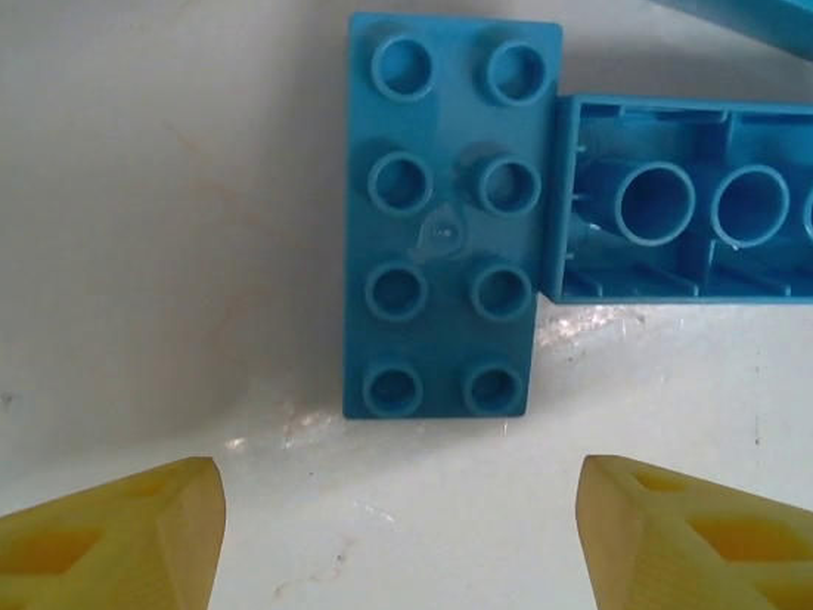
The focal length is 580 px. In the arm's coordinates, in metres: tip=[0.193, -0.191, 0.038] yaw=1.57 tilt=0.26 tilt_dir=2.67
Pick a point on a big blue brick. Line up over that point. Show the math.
Big blue brick: pixel (686, 201)
Where the gripper would land: (384, 417)
Gap right in the picture: about 0.045 m
Gap up in the picture: about 0.044 m
Picture right, in the arm's axes = (cos(yaw), sin(yaw)) = (cos(1.57), sin(1.57)) = (0.001, 1.000)
Picture up, in the arm's axes = (-sin(yaw), cos(yaw)) = (-1.000, 0.001)
Move = gap right * picture right + gap up * picture up = 0.045 * (0.001, 1.000) + 0.044 * (-1.000, 0.001) = (-0.044, 0.045) m
New position = tip + move = (0.193, -0.191) + (-0.044, 0.045) = (0.149, -0.146) m
Length of the move = sqrt((-0.044)^2 + 0.045^2) = 0.063 m
Lined up before moving (within 0.02 m)? 0.063 >= 0.02, so no
